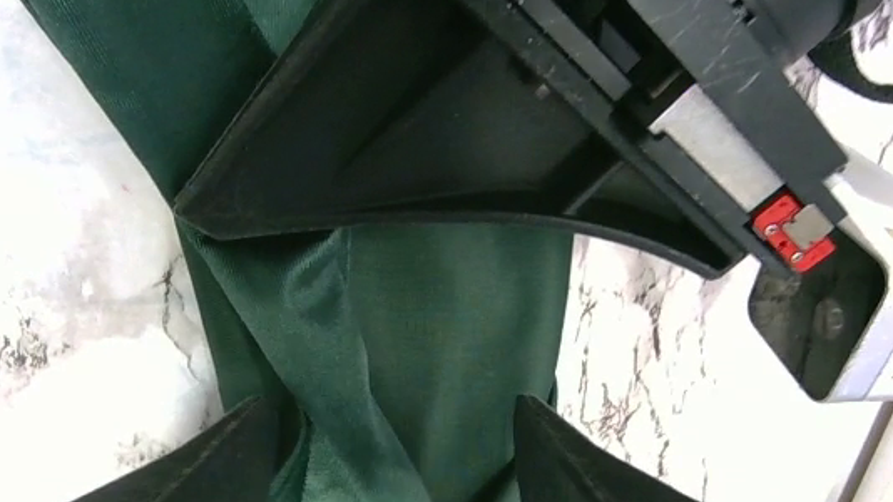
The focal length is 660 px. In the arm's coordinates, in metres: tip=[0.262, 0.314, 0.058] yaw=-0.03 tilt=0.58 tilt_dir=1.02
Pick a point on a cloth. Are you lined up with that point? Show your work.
Cloth: pixel (398, 338)
Spot straight below the gripper: (363, 363)
Offset right in the image ≈ 0.013 m
Offset up in the image ≈ 0.002 m
Image right, in the arm's axes = (cos(yaw), sin(yaw)) = (cos(-0.03), sin(-0.03)) = (1.000, -0.030)
Image up, in the arm's axes = (-sin(yaw), cos(yaw)) = (0.030, 1.000)
Move = offset right × image right + offset up × image up = 0.013 × (1.000, -0.030) + 0.002 × (0.030, 1.000) = (0.013, 0.002) m
New position = tip + move = (0.262, 0.314) + (0.013, 0.002) = (0.275, 0.316) m
Distance to move = √(0.013² + 0.002²) = 0.013 m
Lined up (within 0.02 m)? 0.013 < 0.02, so yes
